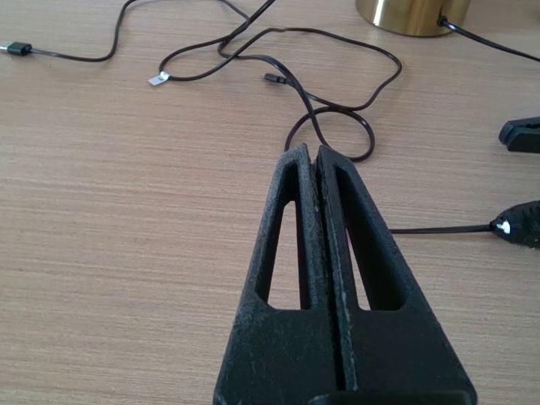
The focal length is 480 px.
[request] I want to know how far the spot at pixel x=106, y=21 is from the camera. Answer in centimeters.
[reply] Approximately 47.8 cm
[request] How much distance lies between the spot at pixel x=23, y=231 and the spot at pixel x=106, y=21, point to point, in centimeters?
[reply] Approximately 25.7 cm
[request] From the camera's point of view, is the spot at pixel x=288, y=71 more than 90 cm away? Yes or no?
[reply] No
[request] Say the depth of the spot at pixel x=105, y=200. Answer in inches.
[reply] Approximately 13.3 in
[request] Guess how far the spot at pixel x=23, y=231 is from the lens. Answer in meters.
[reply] Approximately 0.319 m
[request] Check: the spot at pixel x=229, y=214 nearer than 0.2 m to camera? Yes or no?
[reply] No
